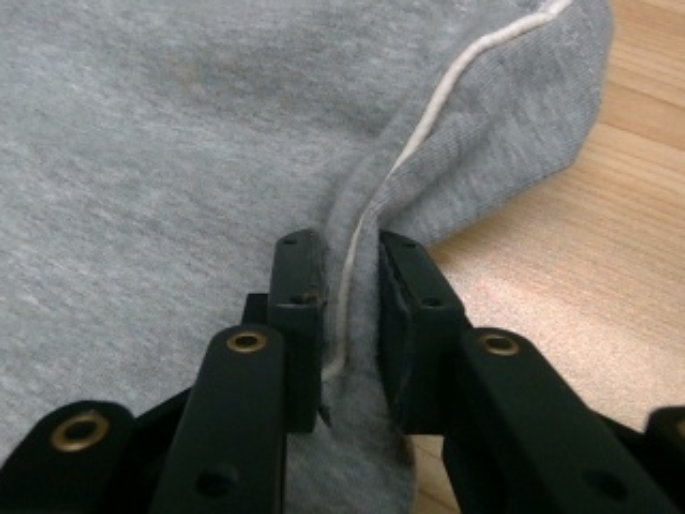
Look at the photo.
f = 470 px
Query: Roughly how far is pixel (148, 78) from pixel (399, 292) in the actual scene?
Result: 3.6 in
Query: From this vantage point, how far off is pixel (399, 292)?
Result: 3.2 in
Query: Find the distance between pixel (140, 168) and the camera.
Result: 4.2 in
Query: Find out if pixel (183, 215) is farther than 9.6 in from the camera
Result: no
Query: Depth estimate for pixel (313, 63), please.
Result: 4.4 in
